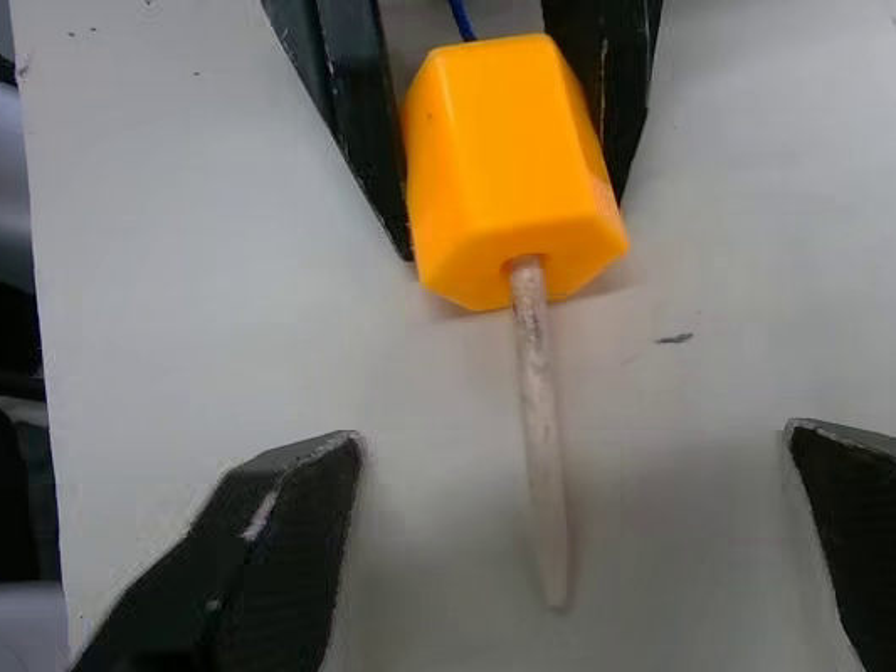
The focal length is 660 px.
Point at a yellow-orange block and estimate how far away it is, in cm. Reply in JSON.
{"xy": [506, 168], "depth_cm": 8.5}
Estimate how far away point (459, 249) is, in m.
0.086
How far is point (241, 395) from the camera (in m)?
0.101
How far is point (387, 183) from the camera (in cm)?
9.6
